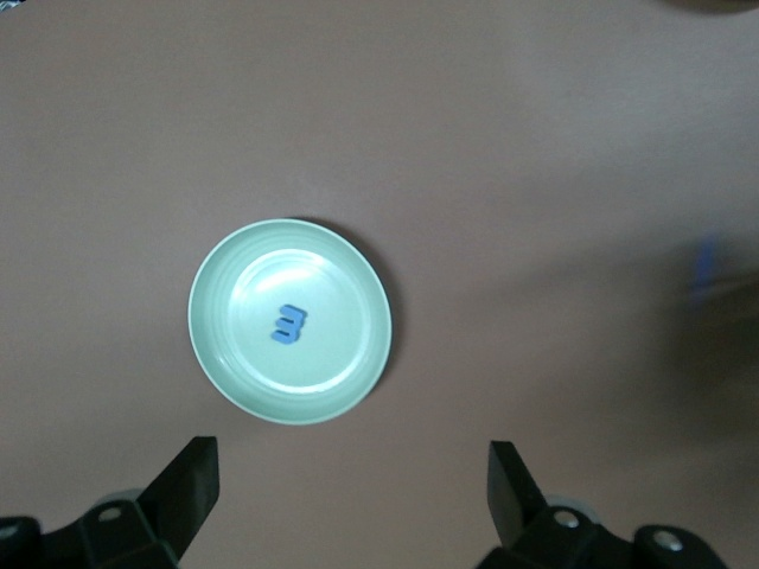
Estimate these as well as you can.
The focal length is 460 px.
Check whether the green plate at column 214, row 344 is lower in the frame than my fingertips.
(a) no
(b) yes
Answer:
(a)
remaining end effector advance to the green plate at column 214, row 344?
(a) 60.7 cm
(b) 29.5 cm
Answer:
(b)
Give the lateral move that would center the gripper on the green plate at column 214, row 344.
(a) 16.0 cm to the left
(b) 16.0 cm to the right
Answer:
(a)
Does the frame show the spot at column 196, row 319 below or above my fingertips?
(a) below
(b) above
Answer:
(b)
